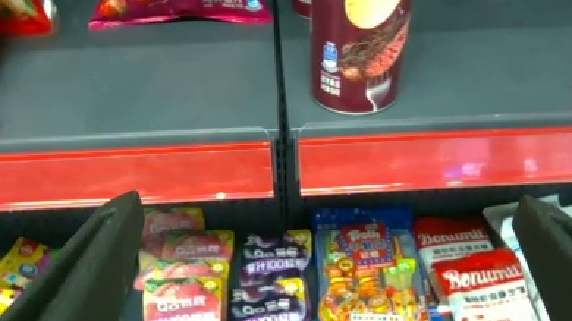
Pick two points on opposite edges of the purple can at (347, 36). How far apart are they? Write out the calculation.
Real span: about 6.4 cm
Edges: (311, 35), (406, 38)
Span in the image = sqrt((406 - 311)^2 + (38 - 35)^2) = 95 px
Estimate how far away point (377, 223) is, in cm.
76.7
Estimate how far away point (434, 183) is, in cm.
34.8
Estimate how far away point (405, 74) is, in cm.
38.7
